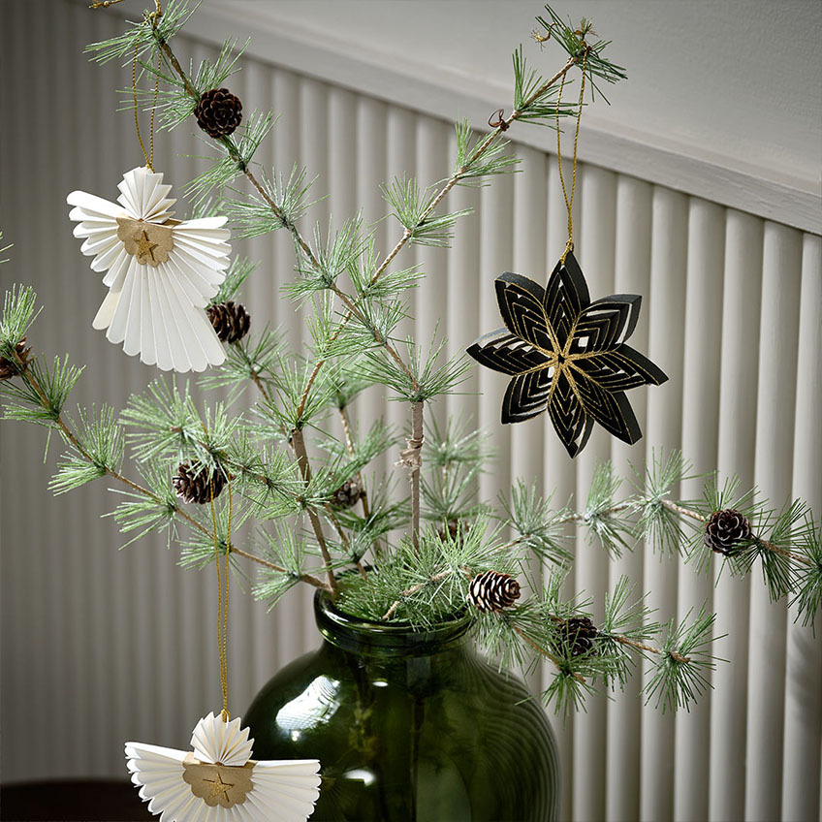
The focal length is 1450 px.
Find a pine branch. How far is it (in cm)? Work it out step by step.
Pixel: (112, 471)
Opposite edges: (14, 355), (331, 587)
Apparent size = √((331 - 14)² + (587 - 355)²) = 393 px
Physical size ≈ 16.2 cm
Depth = focal length × physical size / apparent size = 1450 × 16.2 / 393 = 59.8 cm
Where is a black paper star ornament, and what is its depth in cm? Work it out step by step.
Pixel: (567, 355)
Opposite edges: (505, 273), (633, 442)
Apparent size = √((633 - 505)² + (442 - 273)²) = 212 px
Physical size ≈ 8.7 cm
Depth = focal length × physical size / apparent size = 1450 × 8.7 / 212 = 59.5 cm
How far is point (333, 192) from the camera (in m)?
0.773
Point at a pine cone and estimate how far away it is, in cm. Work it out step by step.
Pixel: (198, 484)
Opposite edges: (172, 482), (224, 485)
Apparent size = √((224 - 172)² + (485 - 482)²) = 52 px
Physical size ≈ 2.1 cm
Depth = focal length × physical size / apparent size = 1450 × 2.1 / 52 = 58.6 cm
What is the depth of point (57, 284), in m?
0.833
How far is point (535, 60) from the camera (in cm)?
71.0
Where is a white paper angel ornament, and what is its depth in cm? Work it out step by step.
Pixel: (154, 271)
Opposite edges: (119, 184), (195, 370)
Apparent size = √((195 - 119)² + (370 - 184)²) = 201 px
Physical size ≈ 7.7 cm
Depth = focal length × physical size / apparent size = 1450 × 7.7 / 201 = 55.5 cm
